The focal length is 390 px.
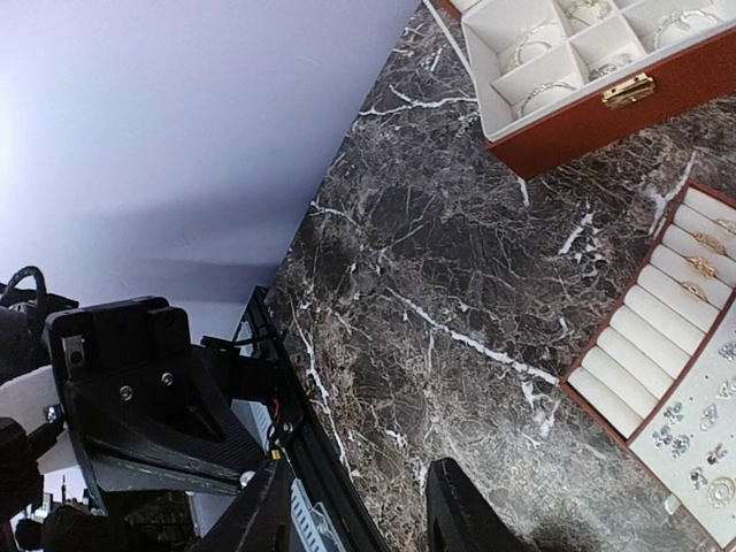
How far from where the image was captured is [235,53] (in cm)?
50.6

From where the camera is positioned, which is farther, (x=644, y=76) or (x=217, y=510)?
(x=217, y=510)

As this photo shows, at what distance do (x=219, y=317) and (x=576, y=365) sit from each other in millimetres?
640

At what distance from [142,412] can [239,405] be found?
54.4 cm

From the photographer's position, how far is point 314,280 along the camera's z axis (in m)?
0.546

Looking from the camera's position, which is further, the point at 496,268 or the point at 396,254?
the point at 396,254

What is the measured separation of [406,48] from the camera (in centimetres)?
51.7

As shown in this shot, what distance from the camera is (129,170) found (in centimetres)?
52.2

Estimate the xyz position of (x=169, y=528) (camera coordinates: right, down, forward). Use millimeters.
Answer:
(-1544, 2072, 2538)

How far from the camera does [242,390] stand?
1.623ft

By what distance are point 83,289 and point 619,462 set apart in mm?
755

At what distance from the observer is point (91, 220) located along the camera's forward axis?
53.0 cm

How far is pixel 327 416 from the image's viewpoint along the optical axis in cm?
43.9

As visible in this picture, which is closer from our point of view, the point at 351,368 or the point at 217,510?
the point at 351,368

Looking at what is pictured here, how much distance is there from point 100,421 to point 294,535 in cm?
40.1

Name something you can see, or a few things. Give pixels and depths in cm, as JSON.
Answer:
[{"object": "clasp", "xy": [627, 90], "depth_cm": 19.0}]

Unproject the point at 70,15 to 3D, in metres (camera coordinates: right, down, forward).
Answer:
(-0.405, -0.369, 0.368)

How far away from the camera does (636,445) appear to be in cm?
16.8
